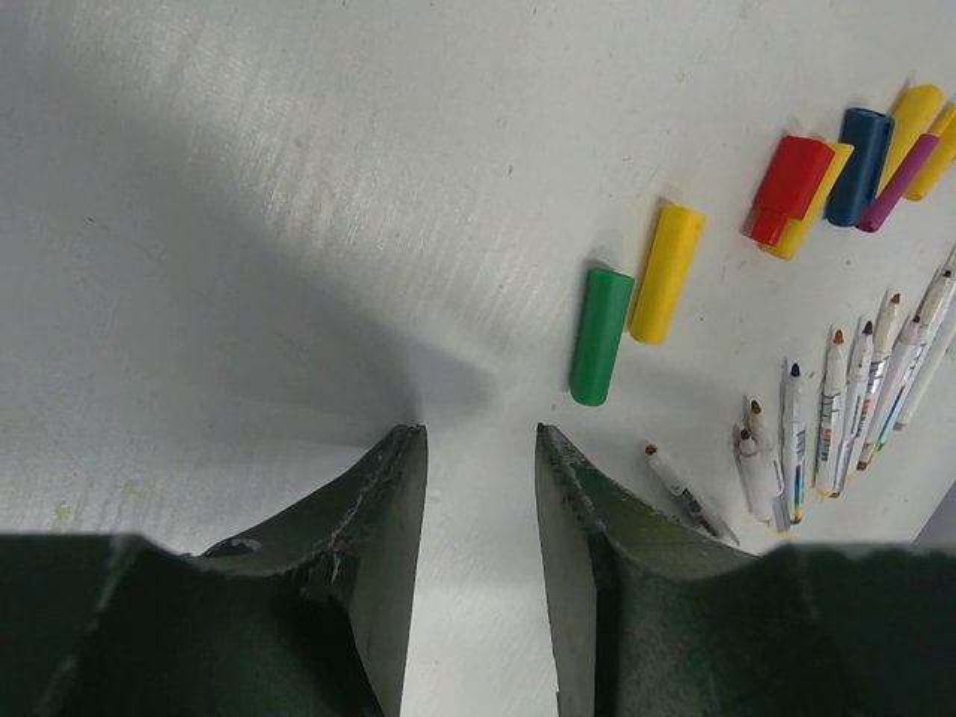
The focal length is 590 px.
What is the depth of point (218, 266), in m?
0.107
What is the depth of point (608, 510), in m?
0.088
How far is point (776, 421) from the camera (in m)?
0.281
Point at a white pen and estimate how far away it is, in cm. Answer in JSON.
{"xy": [698, 507], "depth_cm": 25.1}
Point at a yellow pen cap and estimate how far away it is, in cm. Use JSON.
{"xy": [678, 223], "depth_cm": 16.4}
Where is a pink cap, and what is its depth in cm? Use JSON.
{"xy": [871, 220], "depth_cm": 22.9}
